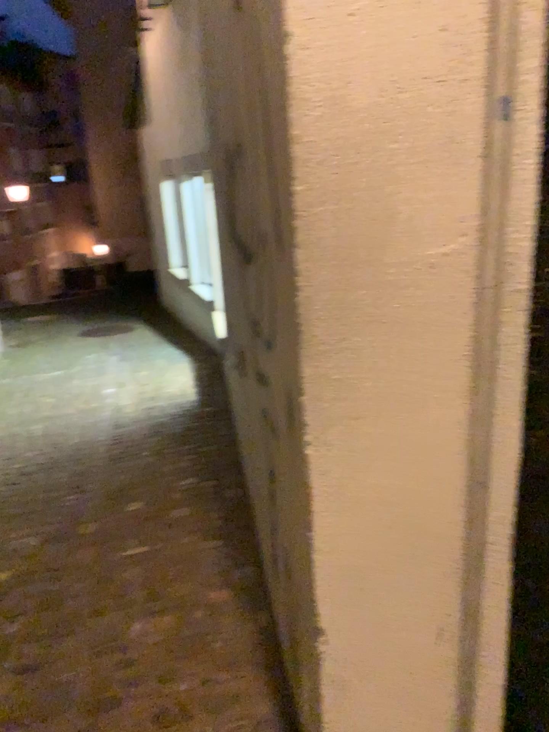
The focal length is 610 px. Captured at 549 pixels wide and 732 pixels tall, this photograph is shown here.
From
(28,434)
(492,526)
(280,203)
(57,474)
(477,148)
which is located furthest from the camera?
(28,434)

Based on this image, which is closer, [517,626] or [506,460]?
[506,460]

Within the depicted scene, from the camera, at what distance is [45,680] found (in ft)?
5.65

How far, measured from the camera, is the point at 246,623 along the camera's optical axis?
1852 millimetres

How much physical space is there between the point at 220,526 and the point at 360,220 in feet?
6.24

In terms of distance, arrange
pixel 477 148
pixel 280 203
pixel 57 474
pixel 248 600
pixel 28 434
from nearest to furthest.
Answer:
pixel 477 148 → pixel 280 203 → pixel 248 600 → pixel 57 474 → pixel 28 434

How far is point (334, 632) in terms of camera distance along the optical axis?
102 centimetres

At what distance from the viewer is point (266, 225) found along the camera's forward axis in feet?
3.13

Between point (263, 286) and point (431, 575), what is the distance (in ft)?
1.78

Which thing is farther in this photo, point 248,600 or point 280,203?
point 248,600

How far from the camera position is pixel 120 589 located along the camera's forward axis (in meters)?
2.12

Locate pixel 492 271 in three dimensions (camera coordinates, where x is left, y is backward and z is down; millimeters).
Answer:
(-290, -810, -115)

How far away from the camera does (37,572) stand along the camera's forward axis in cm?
229

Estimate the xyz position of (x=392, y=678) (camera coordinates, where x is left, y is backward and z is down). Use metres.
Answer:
(-0.20, -1.04, 0.54)

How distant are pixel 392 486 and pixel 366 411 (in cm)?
13

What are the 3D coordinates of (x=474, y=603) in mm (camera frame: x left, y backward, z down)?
(-319, -968, 389)

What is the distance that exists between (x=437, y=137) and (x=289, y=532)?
622 mm

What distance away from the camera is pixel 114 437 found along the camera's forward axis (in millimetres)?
3697

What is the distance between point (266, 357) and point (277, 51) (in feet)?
1.61

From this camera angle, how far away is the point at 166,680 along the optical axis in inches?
65.8

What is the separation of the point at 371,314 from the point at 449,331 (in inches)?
4.3

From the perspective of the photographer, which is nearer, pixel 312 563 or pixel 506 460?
pixel 506 460

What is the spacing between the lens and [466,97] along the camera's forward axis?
0.75 meters
